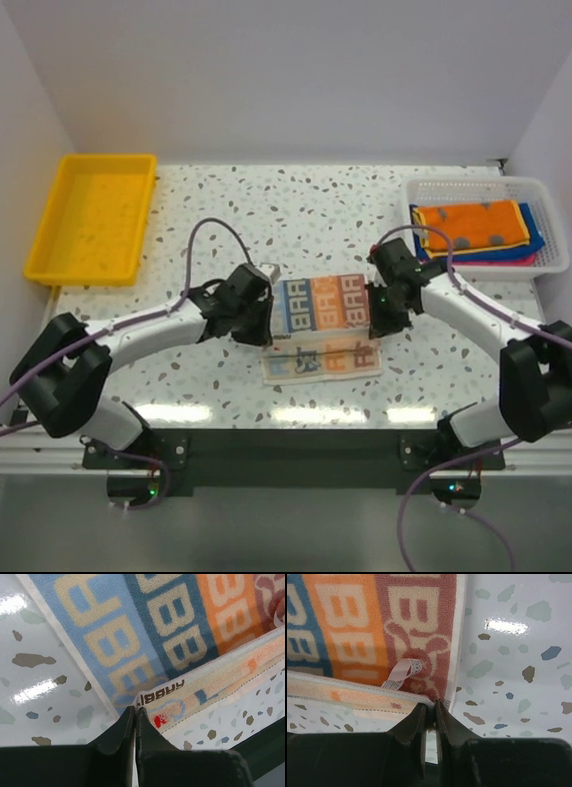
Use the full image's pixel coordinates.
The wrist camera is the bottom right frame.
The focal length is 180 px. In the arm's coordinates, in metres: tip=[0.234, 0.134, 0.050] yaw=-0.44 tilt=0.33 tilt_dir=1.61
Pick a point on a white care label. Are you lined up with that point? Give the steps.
White care label: at (401, 672)
Going straight down, the gripper lands at: (436, 682)
Gap right in the picture ≈ -0.027 m
Gap up in the picture ≈ 0.023 m
Picture right, in the arm's axes = (cos(yaw), sin(yaw)) = (cos(-0.44), sin(-0.44)) = (0.905, -0.426)
Picture up, in the arm's axes = (-sin(yaw), cos(yaw)) = (0.426, 0.905)
Move = gap right × picture right + gap up × picture up = -0.027 × (0.905, -0.426) + 0.023 × (0.426, 0.905) = (-0.015, 0.032) m
Target = tip + move = (0.234, 0.134) + (-0.015, 0.032) = (0.219, 0.166) m
Length of the move = √((-0.015)² + 0.032²) = 0.035 m
Lined up (within 0.02 m)? 0.035 ≥ 0.02, so no
